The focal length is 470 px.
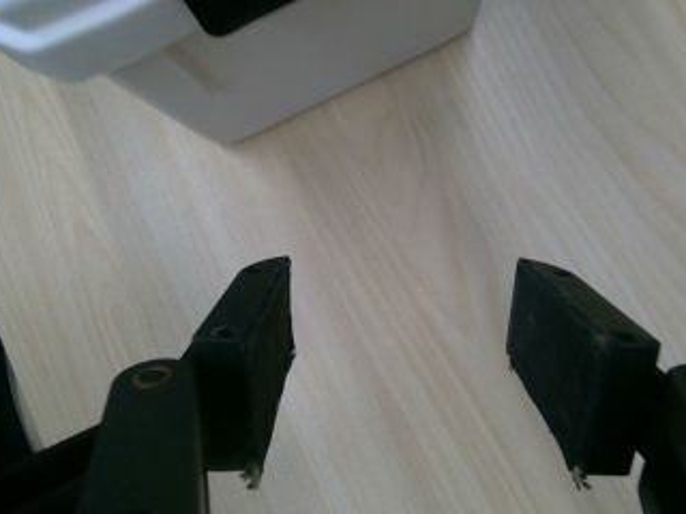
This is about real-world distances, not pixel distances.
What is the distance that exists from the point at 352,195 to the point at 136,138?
12.7 cm

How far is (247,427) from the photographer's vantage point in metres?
0.074

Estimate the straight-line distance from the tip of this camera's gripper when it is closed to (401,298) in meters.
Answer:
0.130

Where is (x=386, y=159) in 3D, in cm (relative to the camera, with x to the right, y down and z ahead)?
(2.3, -5.1, 24.4)

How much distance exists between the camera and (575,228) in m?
0.230

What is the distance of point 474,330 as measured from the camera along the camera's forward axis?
235 mm

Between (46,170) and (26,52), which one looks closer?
(26,52)

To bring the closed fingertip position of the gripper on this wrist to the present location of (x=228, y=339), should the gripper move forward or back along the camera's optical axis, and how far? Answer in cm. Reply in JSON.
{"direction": "back", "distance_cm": 4.0}

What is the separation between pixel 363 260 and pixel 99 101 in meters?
0.176

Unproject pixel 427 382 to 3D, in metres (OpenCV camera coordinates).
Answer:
(0.043, 0.064, 0.236)

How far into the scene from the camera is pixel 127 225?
0.262 metres

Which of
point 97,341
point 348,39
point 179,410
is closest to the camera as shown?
point 179,410

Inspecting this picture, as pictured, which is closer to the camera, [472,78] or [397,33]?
[397,33]

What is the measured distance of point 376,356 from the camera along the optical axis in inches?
9.47

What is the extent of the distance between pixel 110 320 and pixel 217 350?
0.220m

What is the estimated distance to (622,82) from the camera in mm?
230

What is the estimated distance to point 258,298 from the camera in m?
0.085

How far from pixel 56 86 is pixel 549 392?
0.991 ft

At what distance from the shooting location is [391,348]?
24.0 cm

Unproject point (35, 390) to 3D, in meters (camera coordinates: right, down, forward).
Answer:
(-0.172, 0.075, 0.264)

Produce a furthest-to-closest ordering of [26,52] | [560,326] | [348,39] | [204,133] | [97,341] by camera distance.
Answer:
[97,341] > [204,133] > [348,39] > [26,52] > [560,326]

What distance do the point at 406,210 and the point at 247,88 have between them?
98 millimetres

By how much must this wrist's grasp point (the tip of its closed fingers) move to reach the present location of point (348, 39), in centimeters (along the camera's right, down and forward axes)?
(-0.9, -9.7, 8.0)

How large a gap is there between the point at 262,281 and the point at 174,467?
0.044m

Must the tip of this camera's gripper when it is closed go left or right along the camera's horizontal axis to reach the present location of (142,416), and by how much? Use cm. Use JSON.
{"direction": "left", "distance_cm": 3.7}

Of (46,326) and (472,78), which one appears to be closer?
(472,78)

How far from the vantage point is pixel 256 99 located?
0.211 metres
